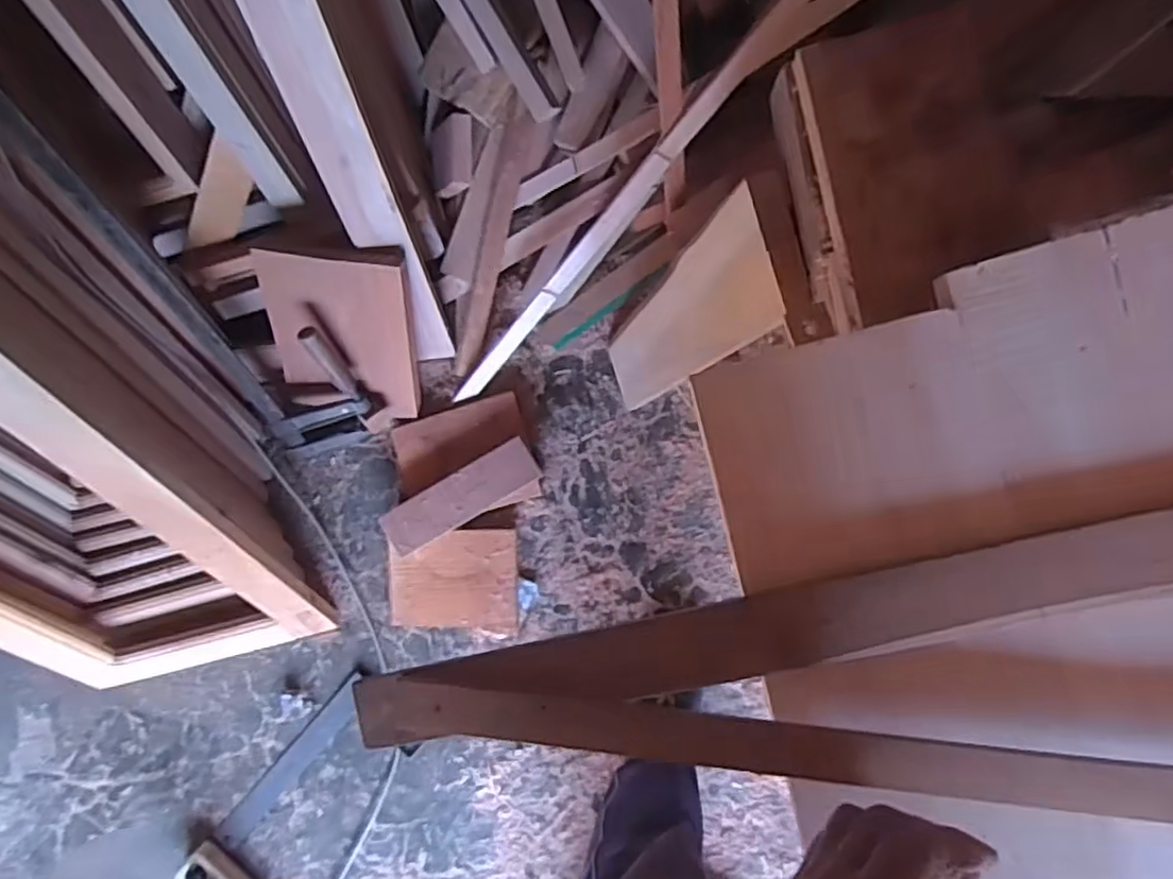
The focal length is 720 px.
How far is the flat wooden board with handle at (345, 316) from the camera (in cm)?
106.0
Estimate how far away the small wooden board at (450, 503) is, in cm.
112.9
